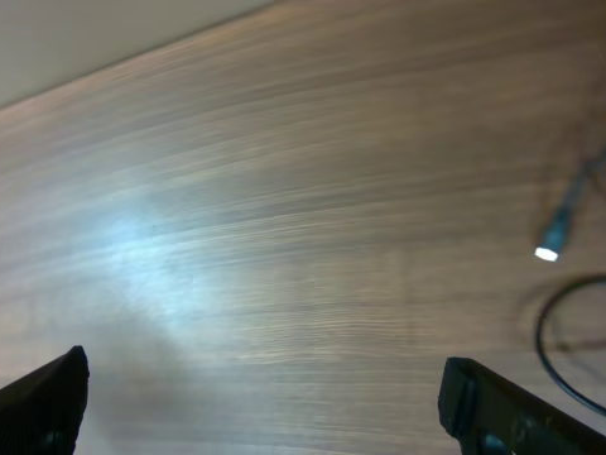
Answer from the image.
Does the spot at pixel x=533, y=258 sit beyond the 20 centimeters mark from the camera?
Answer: yep
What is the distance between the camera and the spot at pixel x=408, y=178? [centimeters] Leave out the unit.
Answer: 40
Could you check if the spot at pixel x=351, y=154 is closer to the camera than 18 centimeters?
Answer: nope
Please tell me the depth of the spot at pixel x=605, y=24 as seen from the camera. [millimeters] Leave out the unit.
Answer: 367
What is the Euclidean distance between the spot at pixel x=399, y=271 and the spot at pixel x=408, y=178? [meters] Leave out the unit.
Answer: 0.09
